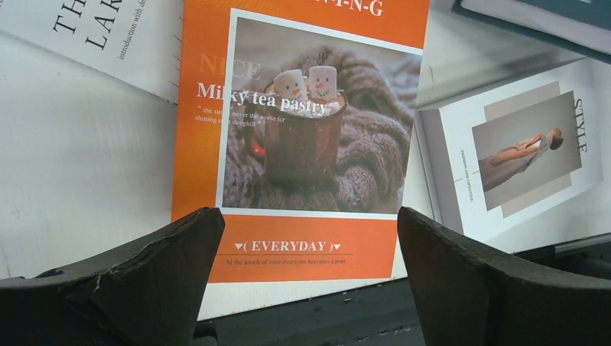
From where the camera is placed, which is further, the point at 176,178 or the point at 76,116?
the point at 76,116

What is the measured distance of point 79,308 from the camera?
6.1cm

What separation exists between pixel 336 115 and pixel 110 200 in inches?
7.92

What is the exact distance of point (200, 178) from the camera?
20.5 cm

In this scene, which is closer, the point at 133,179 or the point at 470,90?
the point at 133,179

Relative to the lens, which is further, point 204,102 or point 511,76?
point 511,76

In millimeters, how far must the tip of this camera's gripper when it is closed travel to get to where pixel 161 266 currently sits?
71

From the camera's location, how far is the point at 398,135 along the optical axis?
9.52 inches

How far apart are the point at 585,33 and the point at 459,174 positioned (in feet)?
0.51

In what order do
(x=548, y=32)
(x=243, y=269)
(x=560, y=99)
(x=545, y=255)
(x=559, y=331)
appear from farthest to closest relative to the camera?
1. (x=545, y=255)
2. (x=560, y=99)
3. (x=548, y=32)
4. (x=243, y=269)
5. (x=559, y=331)

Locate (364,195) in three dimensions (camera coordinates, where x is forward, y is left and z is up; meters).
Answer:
(0.242, -0.042, -0.014)

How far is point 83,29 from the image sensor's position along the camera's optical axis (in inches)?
8.17

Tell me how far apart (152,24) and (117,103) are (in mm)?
75

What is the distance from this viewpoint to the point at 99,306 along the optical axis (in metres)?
0.07

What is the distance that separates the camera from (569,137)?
14.30 inches

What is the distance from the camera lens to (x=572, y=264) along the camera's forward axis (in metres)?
0.44

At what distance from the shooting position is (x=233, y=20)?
0.647 feet

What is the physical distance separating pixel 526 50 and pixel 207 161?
1.324 feet

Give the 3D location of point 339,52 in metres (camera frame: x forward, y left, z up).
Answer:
(0.219, -0.021, 0.087)

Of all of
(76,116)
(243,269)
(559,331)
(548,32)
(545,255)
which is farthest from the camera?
(545,255)

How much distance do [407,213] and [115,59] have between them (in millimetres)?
218

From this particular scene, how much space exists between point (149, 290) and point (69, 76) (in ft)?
0.78

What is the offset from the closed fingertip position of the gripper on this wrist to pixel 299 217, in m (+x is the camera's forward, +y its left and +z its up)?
(0.079, 0.006, -0.011)

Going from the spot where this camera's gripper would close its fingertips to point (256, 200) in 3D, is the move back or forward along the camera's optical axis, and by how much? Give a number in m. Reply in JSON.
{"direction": "forward", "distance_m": 0.069}

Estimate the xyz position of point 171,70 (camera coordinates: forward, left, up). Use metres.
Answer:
(0.227, 0.101, 0.078)

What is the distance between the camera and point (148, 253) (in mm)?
89

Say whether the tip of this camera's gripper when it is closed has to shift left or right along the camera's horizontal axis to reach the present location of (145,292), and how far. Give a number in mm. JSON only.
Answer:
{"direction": "left", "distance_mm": 44}
